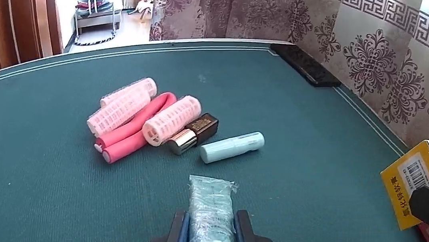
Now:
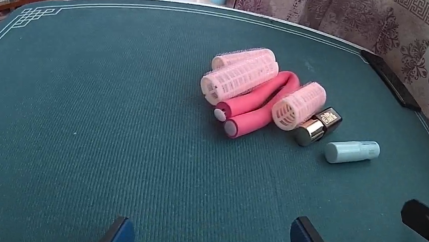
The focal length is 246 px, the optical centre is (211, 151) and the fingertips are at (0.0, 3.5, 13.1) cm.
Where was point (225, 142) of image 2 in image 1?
[109, 167]
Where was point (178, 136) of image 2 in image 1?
[77, 171]
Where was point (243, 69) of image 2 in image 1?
[116, 106]
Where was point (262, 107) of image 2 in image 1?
[138, 132]
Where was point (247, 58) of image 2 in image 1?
[123, 94]
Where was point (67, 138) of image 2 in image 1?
[2, 189]
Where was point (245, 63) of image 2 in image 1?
[118, 100]
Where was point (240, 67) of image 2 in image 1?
[113, 104]
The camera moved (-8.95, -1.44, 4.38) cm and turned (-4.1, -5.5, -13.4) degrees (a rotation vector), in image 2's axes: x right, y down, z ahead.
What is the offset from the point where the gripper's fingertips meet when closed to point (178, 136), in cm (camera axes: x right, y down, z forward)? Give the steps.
Match in image 1: (77, 171)
Lens distortion: too large to triangulate
Depth ≈ 18.9 cm
Right of the camera = (x - centre x) · depth / focal length = (178 - 211) · 18.9 / 246 = -2.5 cm
Down from the camera = (y - centre y) · depth / focal length = (136 - 151) · 18.9 / 246 = -1.2 cm
From the fingertips = (right, down, depth) - fingertips = (-2.5, -1.2, 18.9) - (0.0, 3.5, 13.1) = (-2.5, -4.7, 5.8) cm
Would the fingertips close on that exact spot? no
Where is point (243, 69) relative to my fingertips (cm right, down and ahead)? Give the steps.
Match in image 1: (116, 106)
Lens distortion: too large to triangulate
Depth ≈ 20.4 cm
Right of the camera ≈ 2.8 cm
Down from the camera ≈ -7.1 cm
From the fingertips = (right, down, depth) - fingertips = (2.8, -7.1, 20.4) - (0.0, 3.5, 13.1) = (2.8, -10.6, 7.3) cm
Would the fingertips close on that exact spot? no
